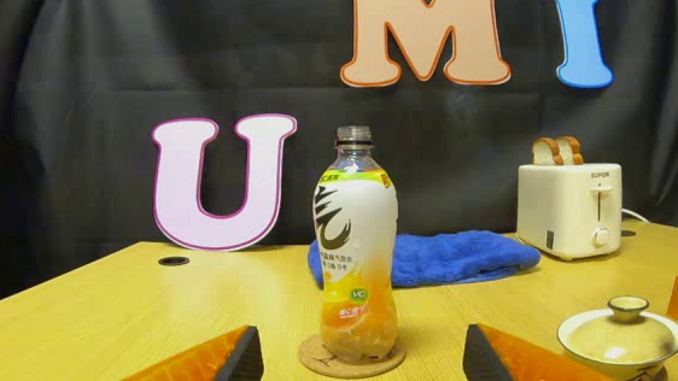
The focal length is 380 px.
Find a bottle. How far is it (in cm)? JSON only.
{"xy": [350, 205], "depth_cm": 25.7}
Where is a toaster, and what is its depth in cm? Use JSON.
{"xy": [571, 193], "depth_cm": 49.8}
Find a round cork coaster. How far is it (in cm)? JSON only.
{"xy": [319, 359], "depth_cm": 27.3}
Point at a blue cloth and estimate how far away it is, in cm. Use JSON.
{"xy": [468, 257], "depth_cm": 49.0}
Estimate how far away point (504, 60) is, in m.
0.712
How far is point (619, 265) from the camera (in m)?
0.449
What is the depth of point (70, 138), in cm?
63.5
